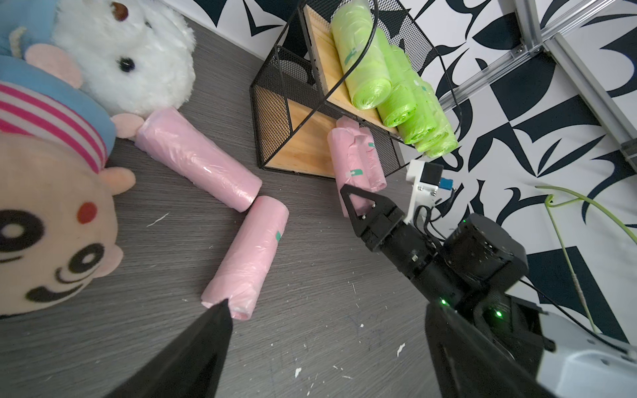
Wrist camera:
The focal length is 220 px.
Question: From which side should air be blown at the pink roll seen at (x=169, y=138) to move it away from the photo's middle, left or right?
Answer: right

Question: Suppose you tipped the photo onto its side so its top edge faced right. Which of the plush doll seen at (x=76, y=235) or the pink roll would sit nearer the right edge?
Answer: the pink roll

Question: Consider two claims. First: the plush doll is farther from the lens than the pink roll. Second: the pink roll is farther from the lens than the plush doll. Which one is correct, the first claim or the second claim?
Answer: the second claim

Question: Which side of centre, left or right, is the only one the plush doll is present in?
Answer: left

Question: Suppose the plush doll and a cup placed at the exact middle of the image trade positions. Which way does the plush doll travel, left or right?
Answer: right

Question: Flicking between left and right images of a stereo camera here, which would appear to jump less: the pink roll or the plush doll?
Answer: the pink roll

